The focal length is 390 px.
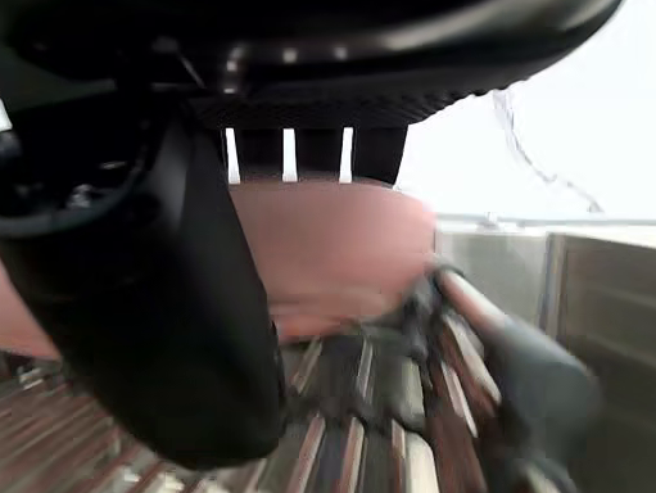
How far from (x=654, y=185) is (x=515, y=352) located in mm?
358

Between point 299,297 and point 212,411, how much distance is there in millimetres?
29

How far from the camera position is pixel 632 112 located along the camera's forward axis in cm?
33.5

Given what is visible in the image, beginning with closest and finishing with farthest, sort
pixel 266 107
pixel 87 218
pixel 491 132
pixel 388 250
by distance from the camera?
1. pixel 87 218
2. pixel 266 107
3. pixel 388 250
4. pixel 491 132

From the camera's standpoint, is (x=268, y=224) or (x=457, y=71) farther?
(x=268, y=224)

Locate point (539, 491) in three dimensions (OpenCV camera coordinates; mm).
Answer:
(37, 43, 71)

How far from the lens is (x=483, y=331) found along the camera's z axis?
0.301ft

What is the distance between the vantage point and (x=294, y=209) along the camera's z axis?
8.5 centimetres

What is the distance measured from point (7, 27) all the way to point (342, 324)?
76mm

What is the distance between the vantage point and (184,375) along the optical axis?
0.07m

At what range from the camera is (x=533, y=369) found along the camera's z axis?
0.260 feet

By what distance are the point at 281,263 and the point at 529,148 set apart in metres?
0.34

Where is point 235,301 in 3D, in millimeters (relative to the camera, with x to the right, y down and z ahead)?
(-16, 9, 66)

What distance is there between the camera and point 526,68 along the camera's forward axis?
63 mm

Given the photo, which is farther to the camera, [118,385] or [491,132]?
[491,132]

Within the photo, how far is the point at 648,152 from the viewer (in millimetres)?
337

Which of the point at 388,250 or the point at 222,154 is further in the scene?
the point at 388,250

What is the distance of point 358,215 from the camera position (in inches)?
3.52

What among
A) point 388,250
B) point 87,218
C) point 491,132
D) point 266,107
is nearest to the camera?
point 87,218

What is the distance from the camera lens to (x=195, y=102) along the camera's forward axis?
2.44 inches

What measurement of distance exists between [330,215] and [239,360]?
3.7cm

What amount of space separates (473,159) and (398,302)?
30.8 cm

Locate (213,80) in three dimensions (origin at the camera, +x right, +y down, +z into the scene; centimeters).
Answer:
(-1.7, -2.5, 5.7)
